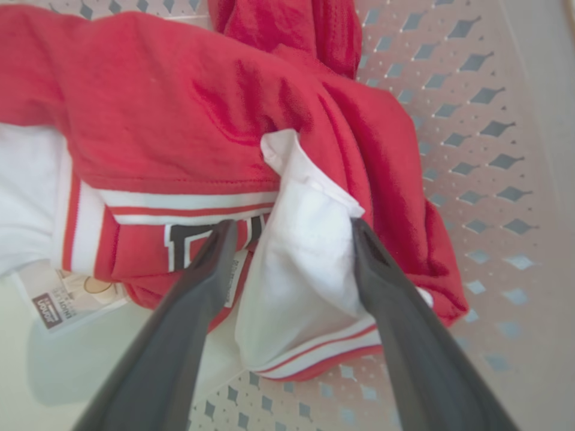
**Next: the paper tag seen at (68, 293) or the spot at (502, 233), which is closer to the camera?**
The spot at (502, 233)

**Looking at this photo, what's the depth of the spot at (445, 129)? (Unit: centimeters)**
11 centimeters

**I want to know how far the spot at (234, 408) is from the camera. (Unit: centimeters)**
14 centimeters

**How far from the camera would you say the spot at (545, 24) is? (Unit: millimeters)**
75 millimeters

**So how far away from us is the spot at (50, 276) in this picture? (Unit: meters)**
0.15 meters

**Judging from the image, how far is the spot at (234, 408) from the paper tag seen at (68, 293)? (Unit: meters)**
0.10 meters

